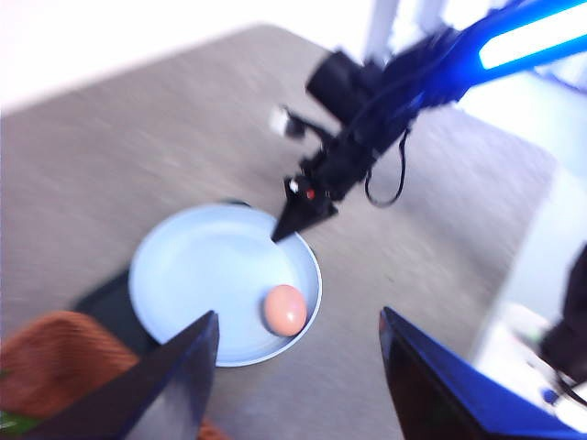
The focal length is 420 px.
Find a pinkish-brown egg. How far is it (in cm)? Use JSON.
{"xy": [284, 307], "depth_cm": 46.7}
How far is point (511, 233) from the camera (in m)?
0.669
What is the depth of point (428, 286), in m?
0.569
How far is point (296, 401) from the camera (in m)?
0.435
